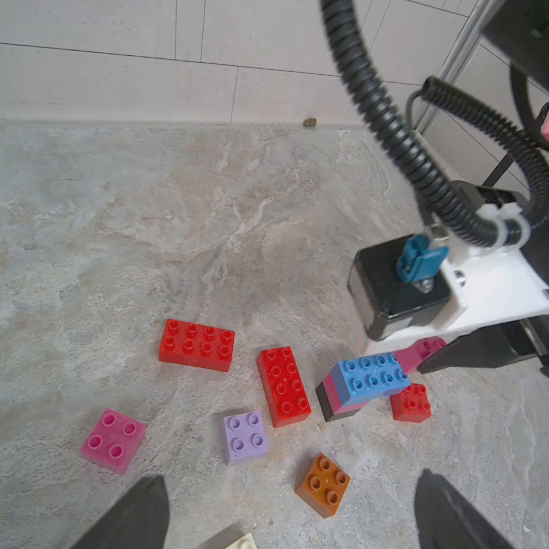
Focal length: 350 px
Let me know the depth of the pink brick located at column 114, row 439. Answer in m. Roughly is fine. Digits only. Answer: 0.25
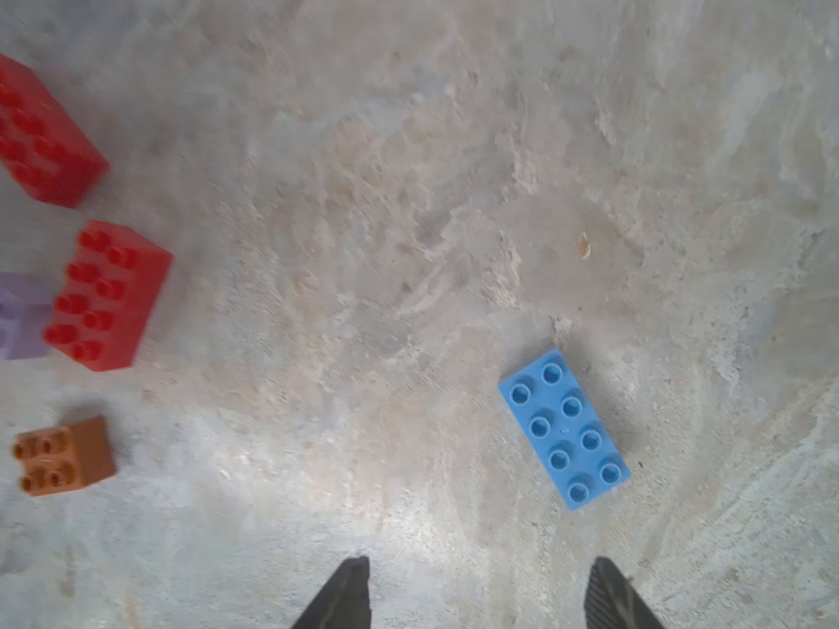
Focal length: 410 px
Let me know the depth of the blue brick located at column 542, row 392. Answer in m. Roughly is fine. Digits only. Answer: 0.19
